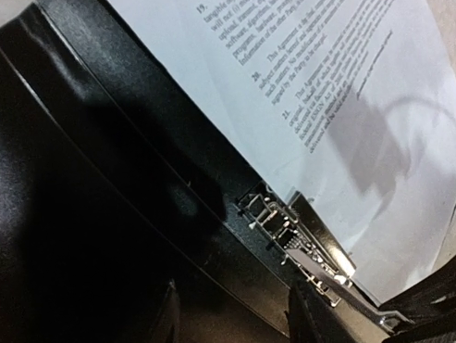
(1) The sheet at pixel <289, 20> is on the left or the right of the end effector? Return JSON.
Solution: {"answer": "right"}
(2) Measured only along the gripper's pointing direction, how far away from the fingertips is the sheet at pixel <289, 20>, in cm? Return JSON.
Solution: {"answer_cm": 9.0}
